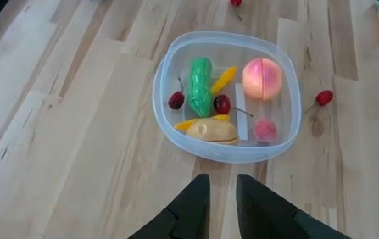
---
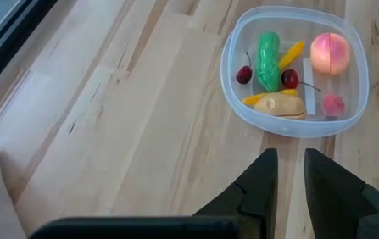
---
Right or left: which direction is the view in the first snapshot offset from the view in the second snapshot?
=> right
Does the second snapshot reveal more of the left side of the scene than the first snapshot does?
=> yes
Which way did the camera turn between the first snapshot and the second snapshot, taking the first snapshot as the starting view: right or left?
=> left
